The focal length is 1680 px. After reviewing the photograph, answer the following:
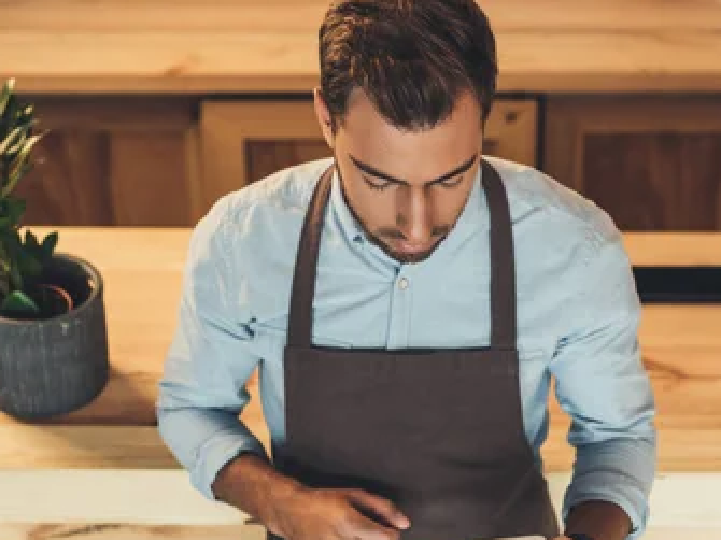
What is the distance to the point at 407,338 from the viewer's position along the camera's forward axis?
1897mm

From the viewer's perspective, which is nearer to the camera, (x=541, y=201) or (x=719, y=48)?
(x=541, y=201)

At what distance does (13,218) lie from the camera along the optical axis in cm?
197

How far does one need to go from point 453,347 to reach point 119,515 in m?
0.50

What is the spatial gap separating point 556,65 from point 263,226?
63.2 inches

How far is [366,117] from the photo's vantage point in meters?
1.66

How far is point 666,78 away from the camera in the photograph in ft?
11.0

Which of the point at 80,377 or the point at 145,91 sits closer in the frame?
the point at 80,377

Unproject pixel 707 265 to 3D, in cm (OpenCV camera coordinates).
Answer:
(50, -1, 244)

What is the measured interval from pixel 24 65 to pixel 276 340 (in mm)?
1665

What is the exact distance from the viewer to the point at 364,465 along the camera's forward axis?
6.35 ft

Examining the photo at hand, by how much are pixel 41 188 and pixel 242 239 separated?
181cm

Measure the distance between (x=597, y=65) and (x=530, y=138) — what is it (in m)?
0.20

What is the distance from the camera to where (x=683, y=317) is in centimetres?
232

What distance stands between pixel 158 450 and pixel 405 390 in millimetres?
356

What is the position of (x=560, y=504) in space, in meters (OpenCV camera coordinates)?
(0.25, 0.29, 2.06)

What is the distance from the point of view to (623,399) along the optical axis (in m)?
1.89

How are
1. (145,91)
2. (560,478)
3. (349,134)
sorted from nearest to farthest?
(349,134)
(560,478)
(145,91)

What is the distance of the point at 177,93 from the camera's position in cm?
342

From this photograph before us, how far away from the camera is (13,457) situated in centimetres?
205

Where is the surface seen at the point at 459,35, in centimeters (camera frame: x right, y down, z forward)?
(10, -23, 165)

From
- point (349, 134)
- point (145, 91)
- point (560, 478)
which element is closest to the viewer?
point (349, 134)

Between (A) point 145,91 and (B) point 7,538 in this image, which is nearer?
(B) point 7,538
